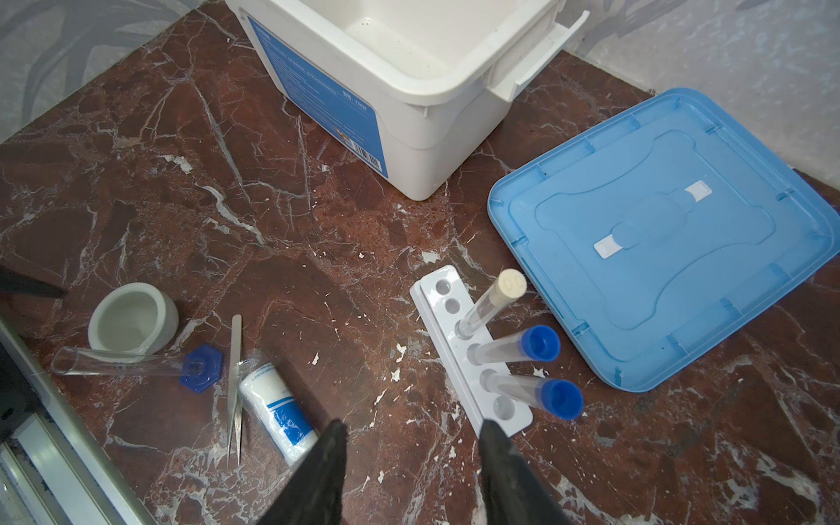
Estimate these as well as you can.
**If a photographer sorted just the white-capped tube located at (264,390) and the blue cap located at (561,396) into near and far layers, would the white-capped tube located at (264,390) go in the background or the foreground?
[A] the foreground [B] the background**
B

**Towing the blue cap located at (561,396) and the white-capped tube located at (264,390) away from the lens together, is the blue cap located at (561,396) the trailing one?
[A] no [B] yes**
B

**Which way would a fan aimed from the white-capped tube located at (264,390) at the blue cap located at (561,396) push the air, left or right as seen by the camera?
[A] right [B] left**
A

**If the picture were mirrored horizontally, on which side of the blue cap located at (561,396) would the white-capped tube located at (264,390) show up, left or right?
[A] left [B] right**
B

